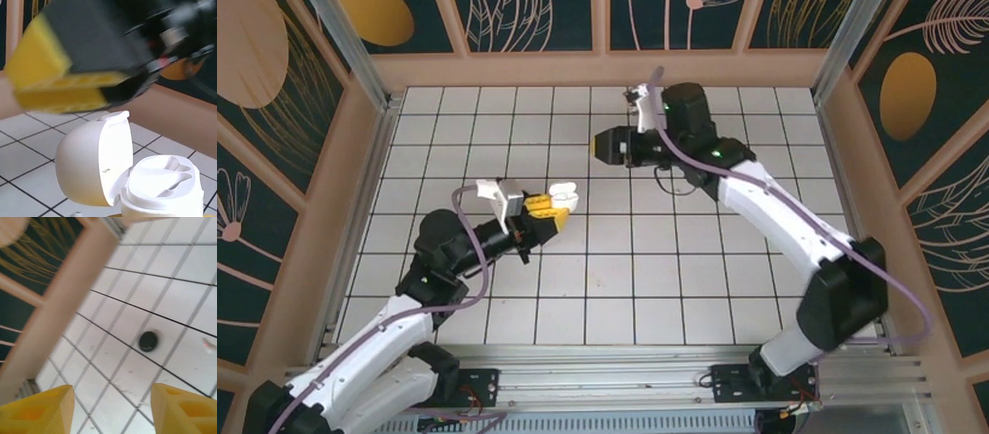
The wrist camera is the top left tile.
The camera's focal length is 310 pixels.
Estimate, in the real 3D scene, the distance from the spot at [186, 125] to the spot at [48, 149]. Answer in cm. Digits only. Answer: 37.7
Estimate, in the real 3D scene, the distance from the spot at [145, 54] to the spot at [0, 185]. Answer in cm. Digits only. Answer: 44.0
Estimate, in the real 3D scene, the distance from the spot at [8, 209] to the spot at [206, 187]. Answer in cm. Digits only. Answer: 37.2
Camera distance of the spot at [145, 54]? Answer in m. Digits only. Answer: 0.180
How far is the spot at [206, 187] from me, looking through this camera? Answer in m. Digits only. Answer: 0.603
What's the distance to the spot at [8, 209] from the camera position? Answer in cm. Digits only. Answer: 48.6
